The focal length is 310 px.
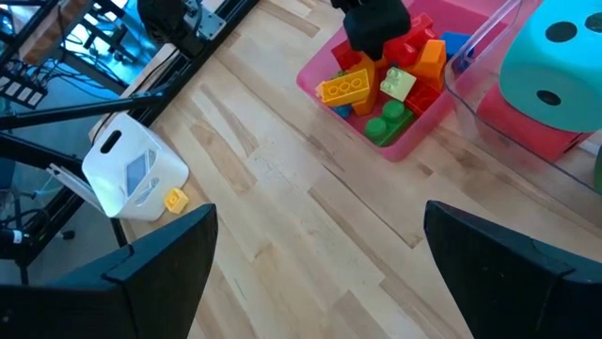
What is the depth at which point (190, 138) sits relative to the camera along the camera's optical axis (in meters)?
0.605

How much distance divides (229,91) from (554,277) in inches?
23.42

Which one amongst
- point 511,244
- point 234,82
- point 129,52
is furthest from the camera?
point 129,52

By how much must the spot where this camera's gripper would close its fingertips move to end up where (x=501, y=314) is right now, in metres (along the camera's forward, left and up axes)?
(-0.032, -0.041, -0.018)

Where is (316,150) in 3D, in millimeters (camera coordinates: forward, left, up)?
(462, -25, 28)

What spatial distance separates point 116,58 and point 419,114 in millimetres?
3013

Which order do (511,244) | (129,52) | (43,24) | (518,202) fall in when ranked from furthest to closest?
(129,52) > (43,24) > (518,202) > (511,244)

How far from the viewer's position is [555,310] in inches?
2.46

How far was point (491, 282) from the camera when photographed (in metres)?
0.080

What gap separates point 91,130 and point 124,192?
233 millimetres

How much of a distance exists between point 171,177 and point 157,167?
36 millimetres

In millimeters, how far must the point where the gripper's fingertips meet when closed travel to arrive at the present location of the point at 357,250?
293

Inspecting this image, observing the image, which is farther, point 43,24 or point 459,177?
point 43,24

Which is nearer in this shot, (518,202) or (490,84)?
(518,202)

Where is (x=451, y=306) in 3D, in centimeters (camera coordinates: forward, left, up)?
(31.9, -16.0, -14.4)

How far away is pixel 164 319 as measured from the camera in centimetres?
7.2

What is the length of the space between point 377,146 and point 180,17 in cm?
45.8

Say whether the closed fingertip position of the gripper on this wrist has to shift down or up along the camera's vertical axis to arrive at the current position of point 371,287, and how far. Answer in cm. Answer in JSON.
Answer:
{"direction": "down", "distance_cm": 12.2}

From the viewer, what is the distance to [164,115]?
26.54 inches

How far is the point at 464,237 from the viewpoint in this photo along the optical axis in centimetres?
9.0

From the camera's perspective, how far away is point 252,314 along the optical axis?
1.367 ft

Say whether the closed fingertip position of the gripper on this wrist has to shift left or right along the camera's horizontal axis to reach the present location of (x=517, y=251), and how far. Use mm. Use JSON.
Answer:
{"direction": "right", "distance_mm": 41}

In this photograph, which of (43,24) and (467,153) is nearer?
(467,153)

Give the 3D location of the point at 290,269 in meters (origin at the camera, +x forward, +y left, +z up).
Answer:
(0.415, 0.013, -0.136)

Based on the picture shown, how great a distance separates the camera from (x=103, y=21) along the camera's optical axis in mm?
2643

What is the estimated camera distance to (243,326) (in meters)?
0.418

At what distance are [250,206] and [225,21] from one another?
424mm
